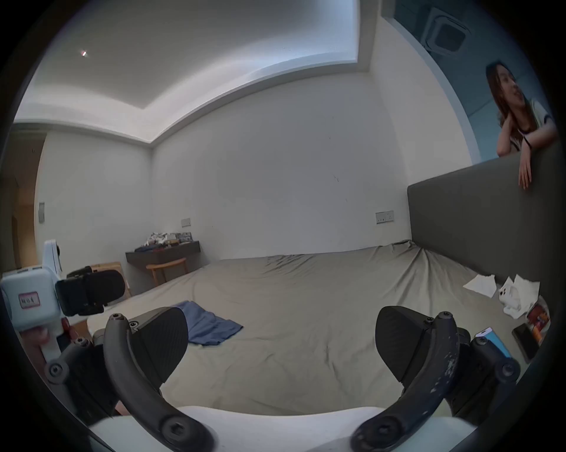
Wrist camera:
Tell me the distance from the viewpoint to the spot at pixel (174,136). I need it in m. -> roughly 1.864 metres
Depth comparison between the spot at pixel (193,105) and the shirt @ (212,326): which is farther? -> the spot at pixel (193,105)
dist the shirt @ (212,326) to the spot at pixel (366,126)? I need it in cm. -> roughly 184.3 centimetres
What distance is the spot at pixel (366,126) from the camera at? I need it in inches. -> roughly 49.8 inches
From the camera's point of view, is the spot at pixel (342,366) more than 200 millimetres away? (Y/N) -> Y
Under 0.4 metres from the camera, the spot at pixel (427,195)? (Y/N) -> N
